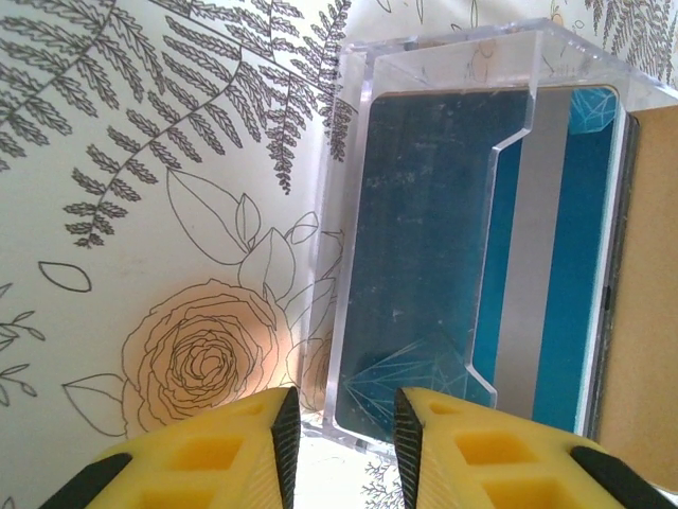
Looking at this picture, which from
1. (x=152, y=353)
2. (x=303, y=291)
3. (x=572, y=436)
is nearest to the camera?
(x=572, y=436)

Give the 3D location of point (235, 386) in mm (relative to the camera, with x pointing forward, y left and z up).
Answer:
(100, 26, -32)

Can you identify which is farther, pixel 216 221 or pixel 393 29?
pixel 393 29

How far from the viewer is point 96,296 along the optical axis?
0.262ft

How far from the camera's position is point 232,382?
0.099m

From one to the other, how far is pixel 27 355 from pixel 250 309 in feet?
0.144

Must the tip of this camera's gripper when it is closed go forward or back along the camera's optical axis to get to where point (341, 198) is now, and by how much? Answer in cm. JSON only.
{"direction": "forward", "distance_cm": 2.1}

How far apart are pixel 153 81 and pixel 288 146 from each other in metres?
0.033

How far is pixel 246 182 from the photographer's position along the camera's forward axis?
0.317 ft

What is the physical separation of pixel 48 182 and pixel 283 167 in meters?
0.049

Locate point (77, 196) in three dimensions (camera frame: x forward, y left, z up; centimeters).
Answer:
(7.6, 4.9, 1.1)

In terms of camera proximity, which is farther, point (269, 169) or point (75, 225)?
point (269, 169)

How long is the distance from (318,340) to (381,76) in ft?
0.247

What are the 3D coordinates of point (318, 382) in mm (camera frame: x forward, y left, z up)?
(115, 7, -35)

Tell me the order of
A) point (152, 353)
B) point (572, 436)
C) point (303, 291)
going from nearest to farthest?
point (572, 436) < point (152, 353) < point (303, 291)

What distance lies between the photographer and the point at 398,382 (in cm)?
10.0

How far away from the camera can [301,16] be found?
0.101 metres

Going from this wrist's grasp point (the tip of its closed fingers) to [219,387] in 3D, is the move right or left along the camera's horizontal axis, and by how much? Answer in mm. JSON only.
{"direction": "left", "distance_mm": 31}

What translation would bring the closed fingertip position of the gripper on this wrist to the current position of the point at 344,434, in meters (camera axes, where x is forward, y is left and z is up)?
(0.028, 0.001, -0.019)

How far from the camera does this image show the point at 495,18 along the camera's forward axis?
0.492ft

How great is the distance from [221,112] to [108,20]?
0.084 feet

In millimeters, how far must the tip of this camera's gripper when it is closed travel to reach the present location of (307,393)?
23

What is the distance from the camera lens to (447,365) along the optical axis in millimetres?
93

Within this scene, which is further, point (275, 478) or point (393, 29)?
point (393, 29)

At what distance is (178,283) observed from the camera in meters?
0.089

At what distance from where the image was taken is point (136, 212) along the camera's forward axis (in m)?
0.083

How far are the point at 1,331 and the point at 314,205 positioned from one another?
0.069 meters
